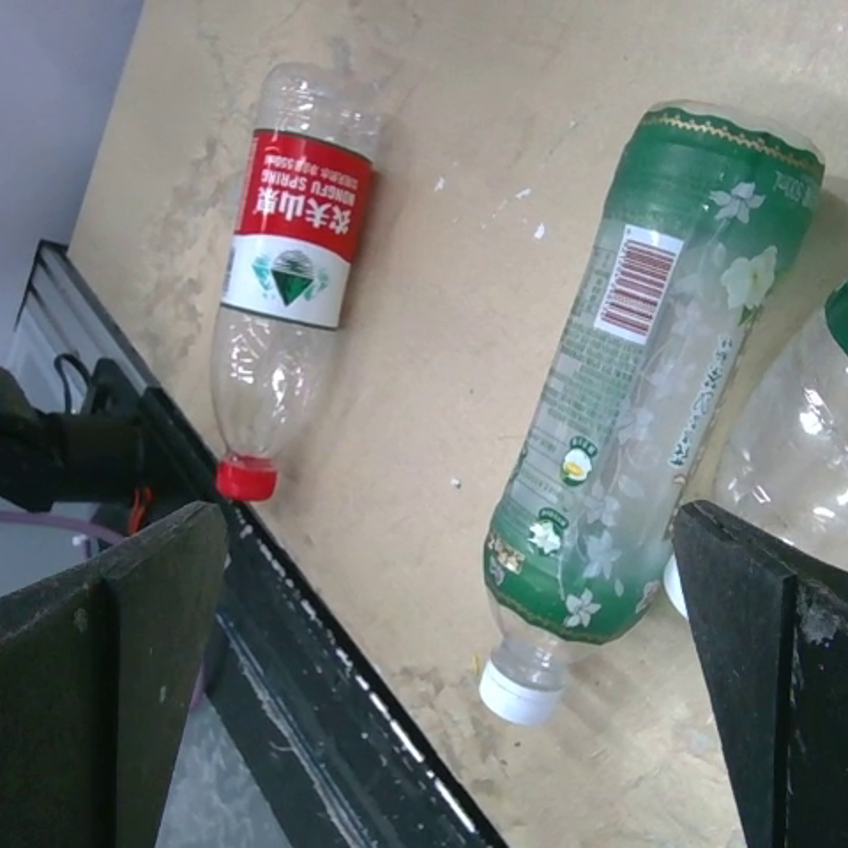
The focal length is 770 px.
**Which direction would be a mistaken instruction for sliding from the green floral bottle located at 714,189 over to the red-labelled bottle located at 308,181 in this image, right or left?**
Right.

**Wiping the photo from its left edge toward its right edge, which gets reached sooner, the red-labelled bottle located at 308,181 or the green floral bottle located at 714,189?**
The red-labelled bottle.

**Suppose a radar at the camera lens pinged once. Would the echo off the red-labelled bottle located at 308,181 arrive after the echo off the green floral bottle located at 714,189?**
Yes.

